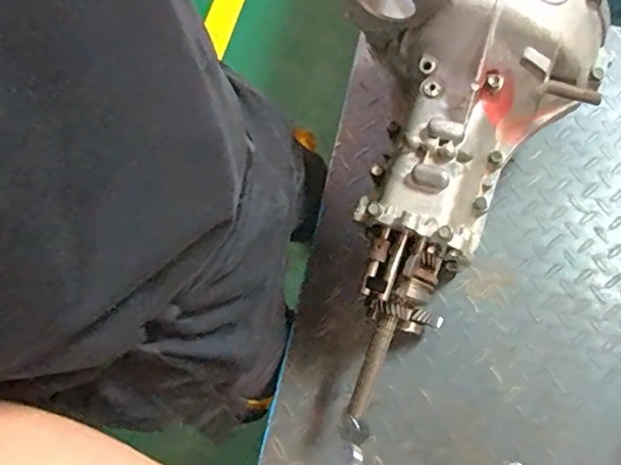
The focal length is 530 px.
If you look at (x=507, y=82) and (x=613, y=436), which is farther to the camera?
(x=613, y=436)

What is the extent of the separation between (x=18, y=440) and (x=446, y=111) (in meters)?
0.423

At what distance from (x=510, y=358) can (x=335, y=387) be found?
21.4cm

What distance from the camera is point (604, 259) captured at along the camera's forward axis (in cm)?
63.2

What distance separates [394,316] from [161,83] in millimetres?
339

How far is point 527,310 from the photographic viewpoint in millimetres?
625

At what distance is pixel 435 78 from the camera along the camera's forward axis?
52.4 cm

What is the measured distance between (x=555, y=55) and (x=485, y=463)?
0.449 metres

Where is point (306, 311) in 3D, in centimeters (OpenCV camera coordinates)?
(0.0, 9.8, 67.3)

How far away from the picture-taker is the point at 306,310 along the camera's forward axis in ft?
2.210

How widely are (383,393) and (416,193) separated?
0.867 feet

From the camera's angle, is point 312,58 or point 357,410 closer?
point 357,410

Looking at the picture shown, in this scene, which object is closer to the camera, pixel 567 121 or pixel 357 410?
pixel 357 410

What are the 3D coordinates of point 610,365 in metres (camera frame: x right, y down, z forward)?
(0.362, 0.162, 0.587)

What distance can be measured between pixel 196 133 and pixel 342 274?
38.2 cm

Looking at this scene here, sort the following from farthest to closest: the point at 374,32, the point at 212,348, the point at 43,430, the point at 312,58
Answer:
the point at 312,58 → the point at 374,32 → the point at 212,348 → the point at 43,430

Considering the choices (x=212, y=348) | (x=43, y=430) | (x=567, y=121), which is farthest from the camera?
(x=567, y=121)

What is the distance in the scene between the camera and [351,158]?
71.8 centimetres

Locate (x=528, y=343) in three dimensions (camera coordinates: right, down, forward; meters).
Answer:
(0.267, 0.137, 0.615)

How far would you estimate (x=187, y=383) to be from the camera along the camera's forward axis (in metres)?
0.451

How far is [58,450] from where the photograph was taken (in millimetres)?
368

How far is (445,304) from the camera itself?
2.151ft

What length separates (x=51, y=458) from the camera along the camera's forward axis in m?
0.363
